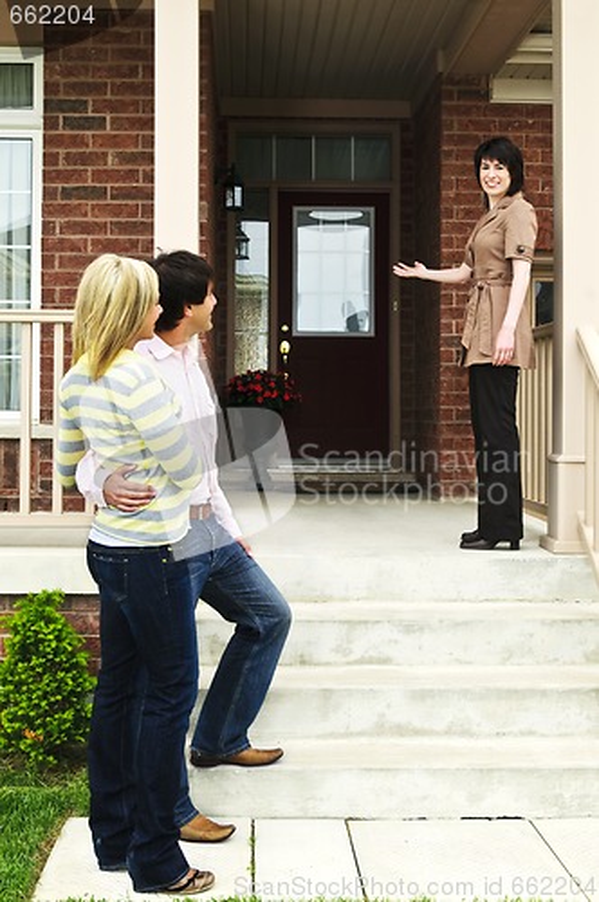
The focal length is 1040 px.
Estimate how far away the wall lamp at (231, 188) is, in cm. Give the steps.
Opposite edges: (227, 168), (240, 212)
True span ~ 33.1 cm
Apparent span = sqrt((240 - 227)**2 + (212 - 168)**2) = 46 px
Distance = focal length * true span / apparent span = 1040 * 33.1 / 46 = 748.3 cm
